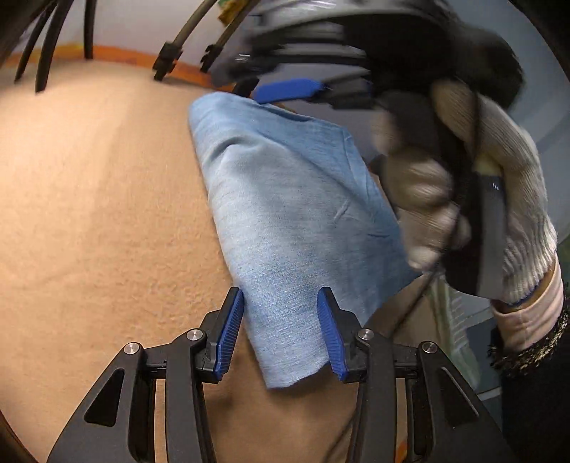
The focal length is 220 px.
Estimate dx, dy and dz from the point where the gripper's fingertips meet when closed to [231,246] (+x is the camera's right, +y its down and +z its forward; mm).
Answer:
(-31, -27, 5)

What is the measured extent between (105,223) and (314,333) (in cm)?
15.6

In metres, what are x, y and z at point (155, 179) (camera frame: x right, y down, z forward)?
(-0.105, -0.047, 0.156)

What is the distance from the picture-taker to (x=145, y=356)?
62 mm

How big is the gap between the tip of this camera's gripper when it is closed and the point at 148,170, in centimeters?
14.6

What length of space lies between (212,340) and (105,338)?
7.6cm

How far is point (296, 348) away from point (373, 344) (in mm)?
59

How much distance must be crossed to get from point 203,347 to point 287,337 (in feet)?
0.189

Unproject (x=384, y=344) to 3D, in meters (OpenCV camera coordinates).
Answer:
(0.037, 0.039, 0.065)

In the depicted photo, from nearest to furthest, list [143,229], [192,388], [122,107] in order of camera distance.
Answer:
[192,388], [143,229], [122,107]

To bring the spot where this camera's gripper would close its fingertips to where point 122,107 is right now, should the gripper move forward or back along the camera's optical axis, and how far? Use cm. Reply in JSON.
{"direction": "forward", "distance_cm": 3.0}

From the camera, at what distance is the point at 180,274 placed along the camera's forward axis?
13.7 centimetres

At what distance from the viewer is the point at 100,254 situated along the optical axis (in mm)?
105

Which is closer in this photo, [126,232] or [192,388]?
[192,388]

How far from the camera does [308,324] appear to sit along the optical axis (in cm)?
12.1

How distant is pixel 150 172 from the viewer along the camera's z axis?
6.11 inches

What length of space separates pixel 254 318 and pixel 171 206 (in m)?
0.107

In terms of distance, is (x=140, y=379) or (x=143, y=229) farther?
(x=143, y=229)

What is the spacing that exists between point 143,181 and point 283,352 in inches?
6.35

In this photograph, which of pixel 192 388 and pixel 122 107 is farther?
pixel 122 107

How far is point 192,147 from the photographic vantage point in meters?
0.198

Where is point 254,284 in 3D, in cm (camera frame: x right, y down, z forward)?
(-1.6, 2.8, 12.4)

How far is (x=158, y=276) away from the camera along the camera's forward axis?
4.98 inches

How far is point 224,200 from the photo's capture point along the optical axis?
5.76 inches

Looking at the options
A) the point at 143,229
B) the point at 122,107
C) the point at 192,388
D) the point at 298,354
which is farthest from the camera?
the point at 122,107

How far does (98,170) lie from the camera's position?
4.82 inches

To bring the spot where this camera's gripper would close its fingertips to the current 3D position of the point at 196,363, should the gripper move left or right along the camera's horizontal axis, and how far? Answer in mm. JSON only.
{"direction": "left", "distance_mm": 29}
